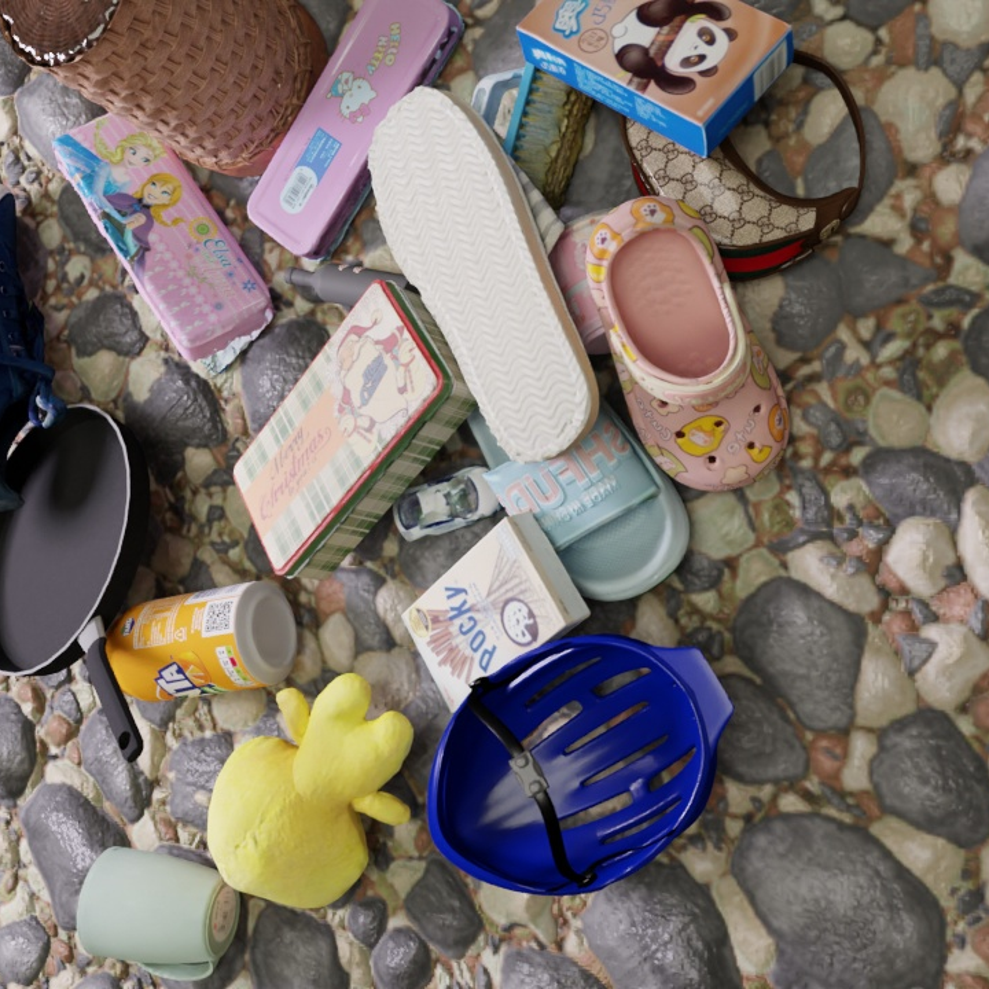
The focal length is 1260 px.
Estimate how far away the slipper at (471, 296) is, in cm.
82.0
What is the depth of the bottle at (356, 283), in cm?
94.2
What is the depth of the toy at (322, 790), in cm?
91.6
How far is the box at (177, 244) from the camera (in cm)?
101.7
